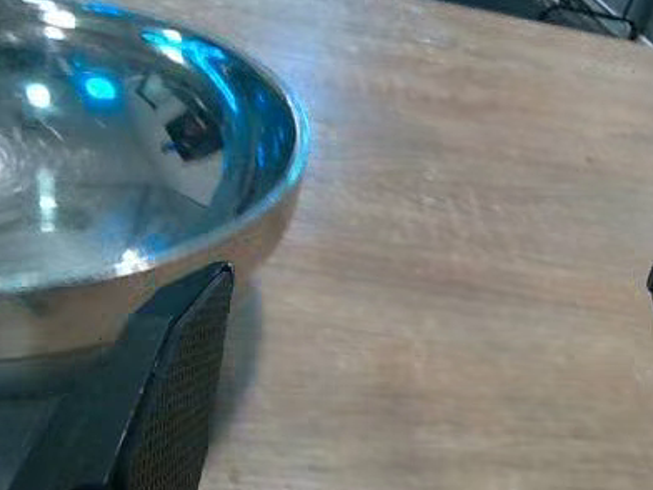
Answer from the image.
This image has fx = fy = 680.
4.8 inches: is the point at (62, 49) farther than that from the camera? Yes.
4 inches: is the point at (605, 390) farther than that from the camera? Yes.
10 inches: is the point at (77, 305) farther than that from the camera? No.
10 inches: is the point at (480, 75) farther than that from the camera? Yes.
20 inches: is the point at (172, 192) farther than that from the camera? No.
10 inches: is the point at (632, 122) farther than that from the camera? Yes.
